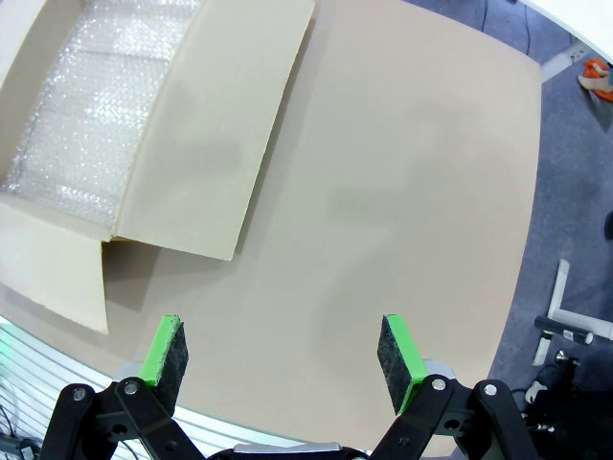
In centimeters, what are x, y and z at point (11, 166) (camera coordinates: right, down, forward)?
(-40.3, -9.6, 34.2)

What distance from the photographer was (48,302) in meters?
0.289

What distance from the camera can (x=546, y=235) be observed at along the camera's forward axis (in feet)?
4.119

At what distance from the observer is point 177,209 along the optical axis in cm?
30.8

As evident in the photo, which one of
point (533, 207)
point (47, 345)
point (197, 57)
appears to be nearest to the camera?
point (197, 57)

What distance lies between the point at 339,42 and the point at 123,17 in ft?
1.017

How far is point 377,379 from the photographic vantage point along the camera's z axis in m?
0.384

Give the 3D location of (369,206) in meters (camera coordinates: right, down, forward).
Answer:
(0.070, -0.034, 0.388)

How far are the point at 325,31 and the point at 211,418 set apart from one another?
50.9 cm

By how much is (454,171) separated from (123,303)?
0.437 m

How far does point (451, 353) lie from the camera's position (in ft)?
1.273

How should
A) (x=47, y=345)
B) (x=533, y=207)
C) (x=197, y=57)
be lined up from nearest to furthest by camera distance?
(x=197, y=57) < (x=47, y=345) < (x=533, y=207)

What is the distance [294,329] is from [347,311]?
0.206ft

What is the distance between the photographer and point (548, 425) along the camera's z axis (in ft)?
3.245

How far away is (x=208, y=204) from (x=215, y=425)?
272mm

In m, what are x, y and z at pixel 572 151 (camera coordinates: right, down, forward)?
(1.261, -0.404, 1.269)

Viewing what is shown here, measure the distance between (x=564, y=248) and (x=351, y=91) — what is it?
1.423 m

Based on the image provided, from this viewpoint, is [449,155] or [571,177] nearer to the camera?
[449,155]

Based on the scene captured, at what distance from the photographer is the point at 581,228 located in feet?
4.135

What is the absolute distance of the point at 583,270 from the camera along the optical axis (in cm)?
125.6

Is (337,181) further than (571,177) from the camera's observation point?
No

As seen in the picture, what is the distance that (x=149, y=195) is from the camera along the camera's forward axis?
29.2 centimetres

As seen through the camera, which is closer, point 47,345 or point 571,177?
point 47,345
